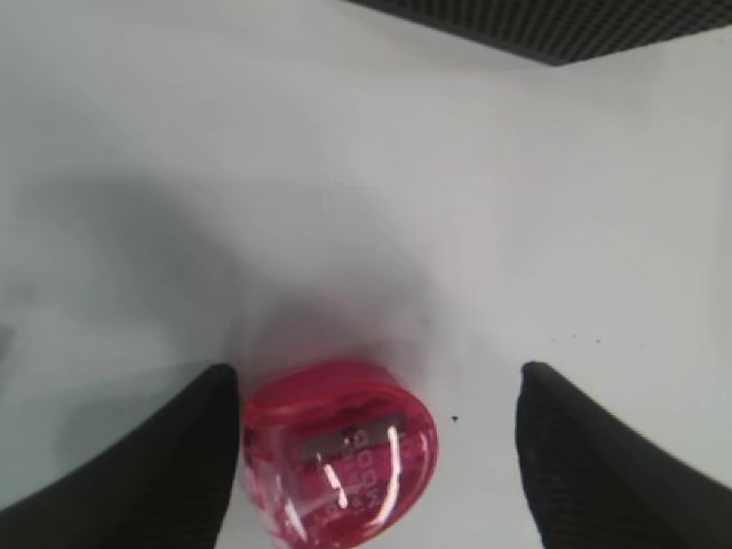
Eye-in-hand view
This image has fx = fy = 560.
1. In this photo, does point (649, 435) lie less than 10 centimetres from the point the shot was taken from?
no
